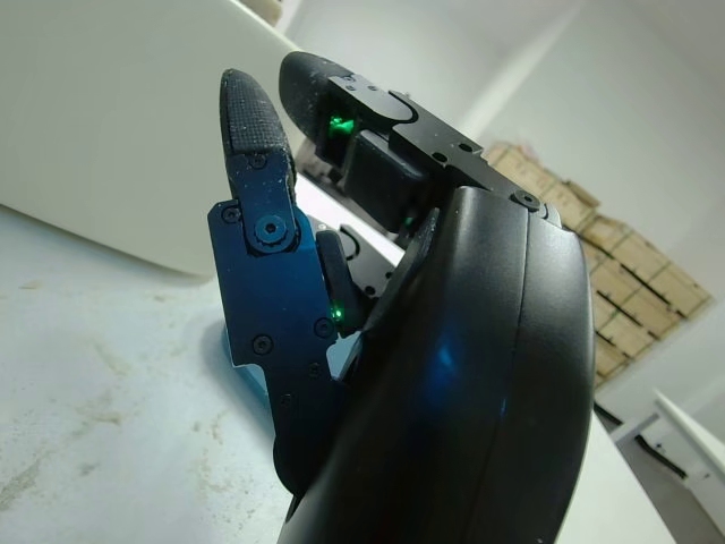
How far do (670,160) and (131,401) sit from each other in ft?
12.80

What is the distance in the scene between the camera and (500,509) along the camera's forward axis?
46 mm

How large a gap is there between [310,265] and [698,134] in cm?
397.8

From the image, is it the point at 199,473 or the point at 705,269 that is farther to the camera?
the point at 705,269

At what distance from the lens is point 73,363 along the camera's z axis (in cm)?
15.5

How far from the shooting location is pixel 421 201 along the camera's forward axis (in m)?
0.09

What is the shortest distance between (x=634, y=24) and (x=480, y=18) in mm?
1209

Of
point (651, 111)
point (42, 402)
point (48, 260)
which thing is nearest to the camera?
point (42, 402)

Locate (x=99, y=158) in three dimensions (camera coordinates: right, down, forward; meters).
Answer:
(-0.137, -0.059, 0.184)

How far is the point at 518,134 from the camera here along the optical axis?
117.36 inches

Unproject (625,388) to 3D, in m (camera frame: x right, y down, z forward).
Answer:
(2.490, 1.104, 3.039)

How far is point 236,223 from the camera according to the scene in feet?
0.24

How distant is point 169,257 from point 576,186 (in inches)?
133.31

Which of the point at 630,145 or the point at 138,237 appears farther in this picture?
the point at 630,145

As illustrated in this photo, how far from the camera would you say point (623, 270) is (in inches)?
113.79

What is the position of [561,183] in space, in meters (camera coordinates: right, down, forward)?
(1.794, -0.707, 2.889)

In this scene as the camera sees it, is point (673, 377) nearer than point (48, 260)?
No

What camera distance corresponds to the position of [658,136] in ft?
9.01

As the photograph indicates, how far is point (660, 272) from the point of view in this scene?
110.95 inches

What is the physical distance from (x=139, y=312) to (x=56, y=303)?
3.9 centimetres

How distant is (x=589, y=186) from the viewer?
9.546 feet

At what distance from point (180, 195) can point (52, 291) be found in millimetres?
83

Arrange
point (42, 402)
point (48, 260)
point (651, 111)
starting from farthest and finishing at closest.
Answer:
point (651, 111) > point (48, 260) > point (42, 402)
